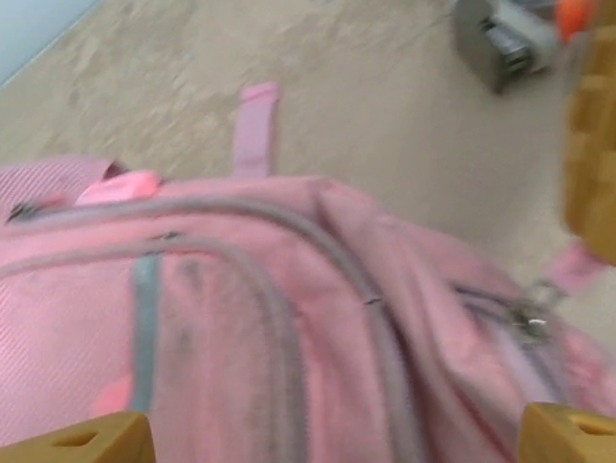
[request] Length of the straight line joining the surface at column 537, row 250 and the surface at column 403, row 350?
Options: 8.5cm | 13.2cm | 3.5cm | 5.5cm
[reply] 13.2cm
[request] So how far away from us is the surface at column 410, row 119 in this picture?
Options: 19.1cm | 11.3cm | 6.7cm | 32.1cm
[reply] 32.1cm
[request] How far from the camera would you say the surface at column 605, row 429 is?
Options: 5.2cm | 7.7cm
[reply] 7.7cm
[request] Which has the lower depth value, the surface at column 256, row 127 or the surface at column 403, row 350?
Options: the surface at column 256, row 127 | the surface at column 403, row 350
[reply] the surface at column 403, row 350
[request] From the camera, how far is the surface at column 84, row 141?
Options: 85.6cm | 181.9cm | 386.8cm | 40.3cm
[reply] 40.3cm
